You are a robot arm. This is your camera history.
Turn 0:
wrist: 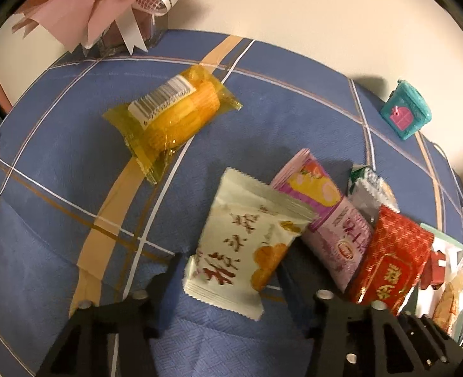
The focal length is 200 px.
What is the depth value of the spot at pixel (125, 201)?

13.4 cm

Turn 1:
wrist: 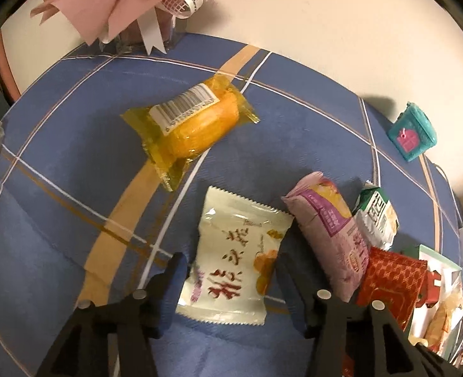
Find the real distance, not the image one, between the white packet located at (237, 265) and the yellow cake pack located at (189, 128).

9.6 cm

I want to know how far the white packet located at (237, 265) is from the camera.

10.8 cm

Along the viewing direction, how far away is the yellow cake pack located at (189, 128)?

13.2 cm

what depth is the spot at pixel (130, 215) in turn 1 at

13.1 cm

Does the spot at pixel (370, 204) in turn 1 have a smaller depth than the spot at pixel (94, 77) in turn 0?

yes

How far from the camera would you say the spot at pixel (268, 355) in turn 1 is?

10.2 cm

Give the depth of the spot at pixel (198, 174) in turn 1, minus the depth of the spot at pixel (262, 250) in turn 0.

4.8 cm

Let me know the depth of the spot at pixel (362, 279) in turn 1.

11.3 cm

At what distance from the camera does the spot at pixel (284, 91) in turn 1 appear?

23.3 cm

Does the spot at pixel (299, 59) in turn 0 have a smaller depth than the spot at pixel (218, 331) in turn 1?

no

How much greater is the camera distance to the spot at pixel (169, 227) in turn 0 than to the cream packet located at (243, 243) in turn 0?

2.1 cm

